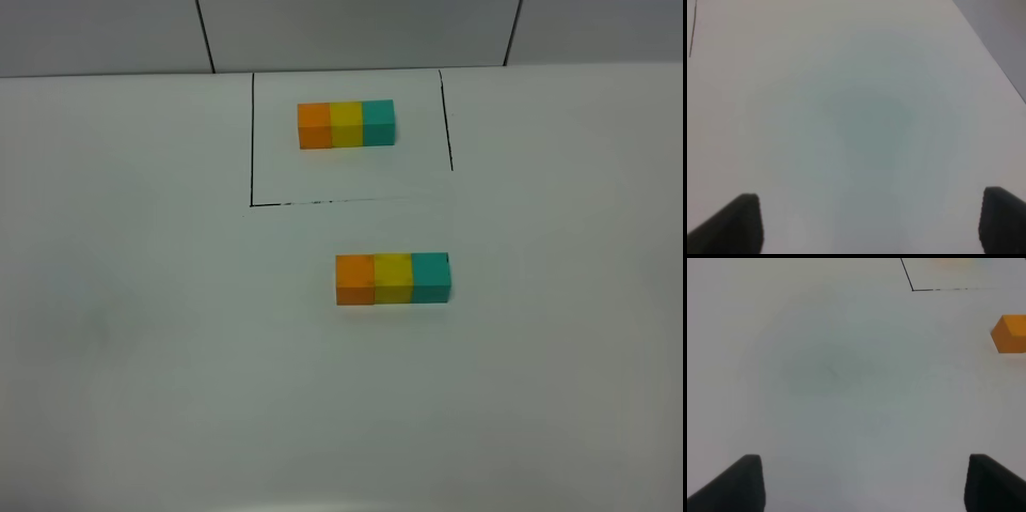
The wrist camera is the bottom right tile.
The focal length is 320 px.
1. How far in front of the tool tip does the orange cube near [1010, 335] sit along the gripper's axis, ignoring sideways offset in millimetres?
Looks like 322 mm.
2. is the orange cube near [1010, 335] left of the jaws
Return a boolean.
false
